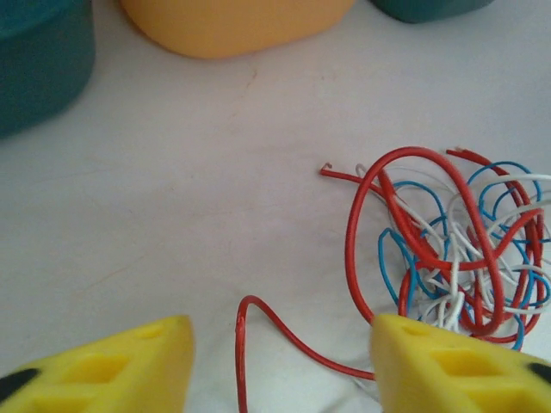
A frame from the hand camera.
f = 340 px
Does the orange bin at <205, 29> lie closer than 20 cm to the tips of the claw?
Yes.
How much should the hand move in the plane perpendicular to the gripper's axis to point right at the teal bin at <46, 34>?
In the plane normal to the approach direction, the tool must move to align with the teal bin at <46, 34> by 6.8 cm to the left and 7.5 cm up.
Along the gripper's forward direction, how far do the fingertips have left to the teal bin at <46, 34>?
Along the tool axis, the teal bin at <46, 34> sits beyond the tool tip by 3.8 cm.
